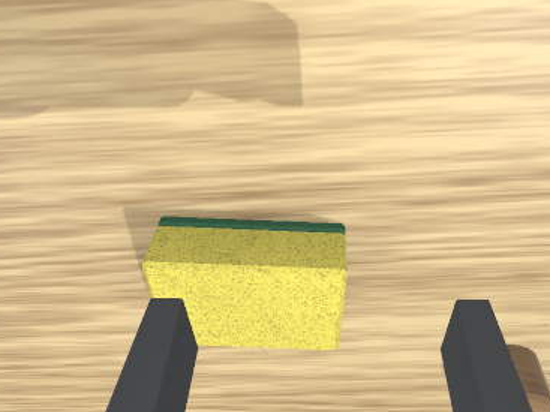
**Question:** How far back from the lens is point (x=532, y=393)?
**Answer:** 9.6in.

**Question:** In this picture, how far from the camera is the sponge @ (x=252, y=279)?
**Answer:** 8.1in.

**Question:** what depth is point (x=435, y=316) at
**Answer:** 10.2in.

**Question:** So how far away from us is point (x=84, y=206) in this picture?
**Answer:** 9.1in.

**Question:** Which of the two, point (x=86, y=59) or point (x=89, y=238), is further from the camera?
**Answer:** Point (x=89, y=238).

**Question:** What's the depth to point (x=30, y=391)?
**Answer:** 13.2in.

